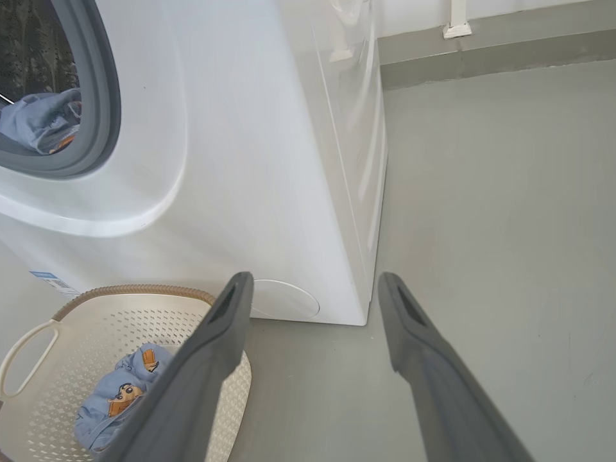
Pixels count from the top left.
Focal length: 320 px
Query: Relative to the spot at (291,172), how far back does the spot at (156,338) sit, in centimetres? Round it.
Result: 25
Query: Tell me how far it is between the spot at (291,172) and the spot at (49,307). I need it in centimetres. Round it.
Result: 69
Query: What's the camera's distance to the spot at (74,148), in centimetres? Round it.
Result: 29
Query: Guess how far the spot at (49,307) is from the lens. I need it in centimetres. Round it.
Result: 64
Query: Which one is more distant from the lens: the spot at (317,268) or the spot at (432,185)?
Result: spot at (432,185)
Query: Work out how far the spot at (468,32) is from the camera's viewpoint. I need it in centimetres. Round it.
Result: 79
